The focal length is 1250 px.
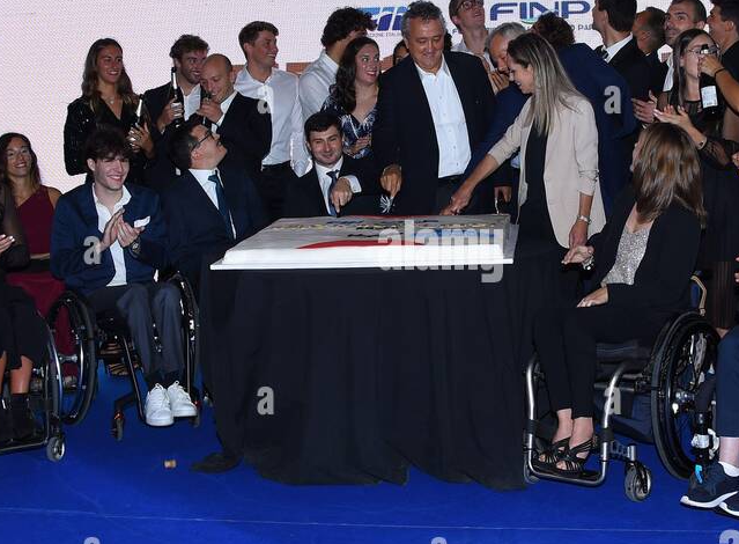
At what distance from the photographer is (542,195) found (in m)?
4.68

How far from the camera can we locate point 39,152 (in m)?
7.16

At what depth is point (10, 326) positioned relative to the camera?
4482 millimetres

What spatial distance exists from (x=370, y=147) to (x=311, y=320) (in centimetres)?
144

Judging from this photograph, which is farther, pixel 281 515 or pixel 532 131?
pixel 532 131

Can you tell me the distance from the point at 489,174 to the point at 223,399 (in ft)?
5.06

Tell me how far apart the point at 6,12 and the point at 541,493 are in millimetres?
4606

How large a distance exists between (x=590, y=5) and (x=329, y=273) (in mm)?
3121

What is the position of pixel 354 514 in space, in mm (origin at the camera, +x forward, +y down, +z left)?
(3846, 747, 46)

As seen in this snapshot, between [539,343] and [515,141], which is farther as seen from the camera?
[515,141]

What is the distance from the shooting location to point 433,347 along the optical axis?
13.1 ft

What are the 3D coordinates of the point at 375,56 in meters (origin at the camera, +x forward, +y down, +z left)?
(5.28, -0.90, -0.03)

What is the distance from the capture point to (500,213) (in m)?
5.08

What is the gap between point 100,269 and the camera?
4.90 m

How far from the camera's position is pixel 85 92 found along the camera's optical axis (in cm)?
589

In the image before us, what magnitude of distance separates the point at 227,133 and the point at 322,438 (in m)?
1.99

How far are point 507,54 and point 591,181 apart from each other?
0.62m

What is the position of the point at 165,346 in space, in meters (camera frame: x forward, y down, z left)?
(4.76, 0.28, 0.76)

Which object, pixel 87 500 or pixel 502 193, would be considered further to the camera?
pixel 502 193

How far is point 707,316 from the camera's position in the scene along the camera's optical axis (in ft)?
14.3

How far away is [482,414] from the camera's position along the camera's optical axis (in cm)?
398
